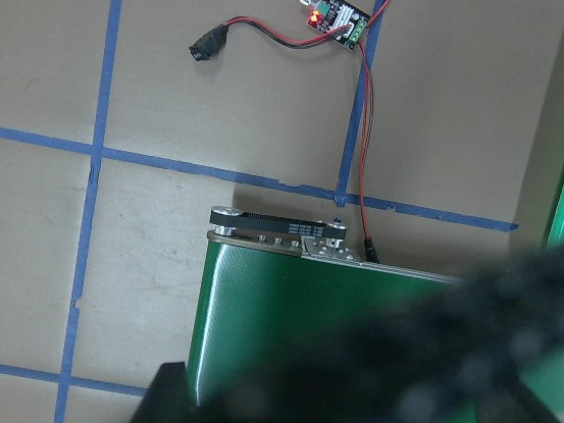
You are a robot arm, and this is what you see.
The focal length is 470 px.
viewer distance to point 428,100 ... 0.45 m
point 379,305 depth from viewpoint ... 0.41 m
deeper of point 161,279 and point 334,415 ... point 161,279
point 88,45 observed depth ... 0.44 m
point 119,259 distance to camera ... 0.47 m
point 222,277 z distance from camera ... 0.40 m
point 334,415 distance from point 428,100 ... 0.39 m
